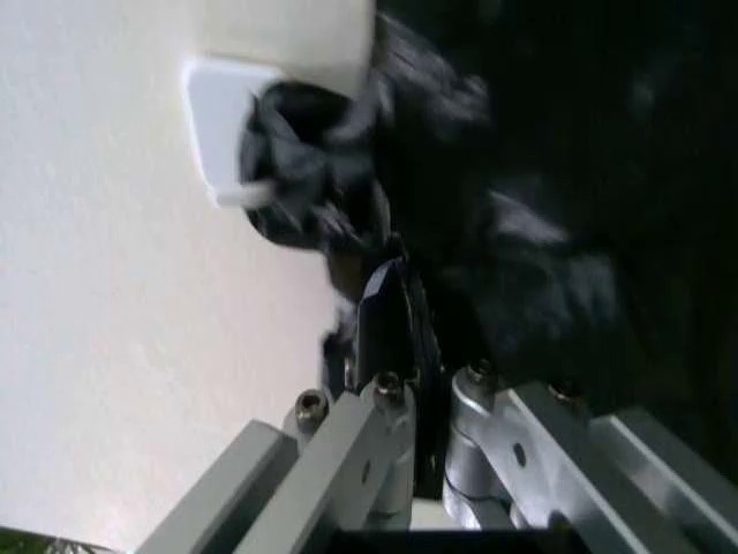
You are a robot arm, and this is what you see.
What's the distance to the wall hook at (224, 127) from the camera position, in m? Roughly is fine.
Roughly 0.17 m.
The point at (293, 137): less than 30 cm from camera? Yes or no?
Yes.
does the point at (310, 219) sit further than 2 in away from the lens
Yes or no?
Yes.
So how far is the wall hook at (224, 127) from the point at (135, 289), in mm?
Roughly 129 mm.
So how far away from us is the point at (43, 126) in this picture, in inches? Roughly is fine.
Roughly 7 in.
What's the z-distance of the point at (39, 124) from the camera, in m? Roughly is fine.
Roughly 0.19 m.
